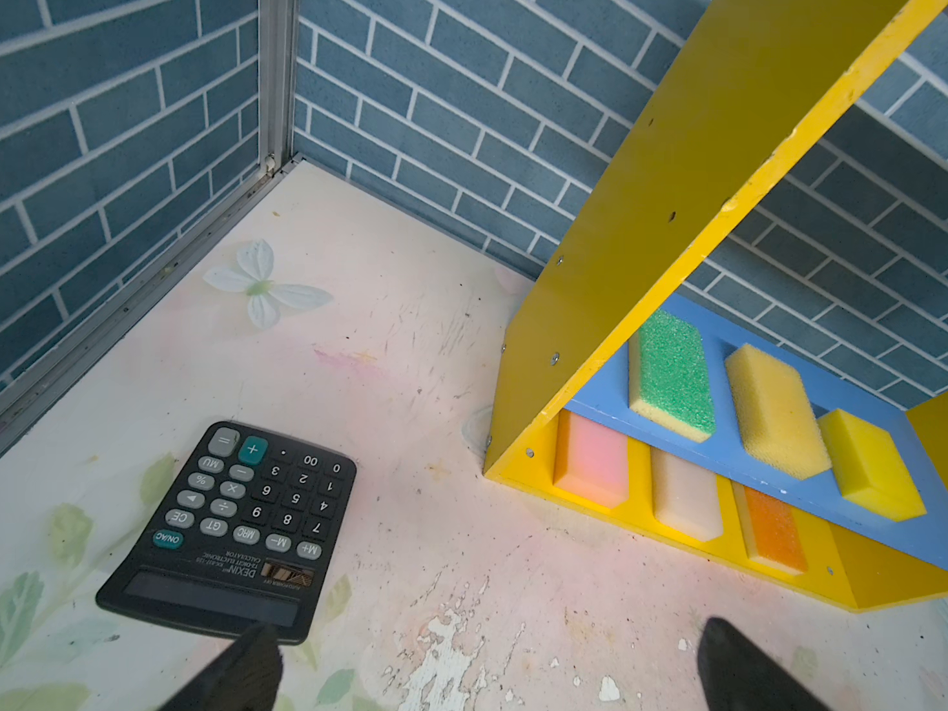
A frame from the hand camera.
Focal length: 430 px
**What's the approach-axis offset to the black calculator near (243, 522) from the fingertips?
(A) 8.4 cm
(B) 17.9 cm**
(B)

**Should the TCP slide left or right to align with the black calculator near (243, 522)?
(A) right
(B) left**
(B)

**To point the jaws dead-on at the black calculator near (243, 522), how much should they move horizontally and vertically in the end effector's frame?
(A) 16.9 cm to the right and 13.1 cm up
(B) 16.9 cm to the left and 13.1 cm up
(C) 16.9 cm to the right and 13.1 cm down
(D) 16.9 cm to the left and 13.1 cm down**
(D)

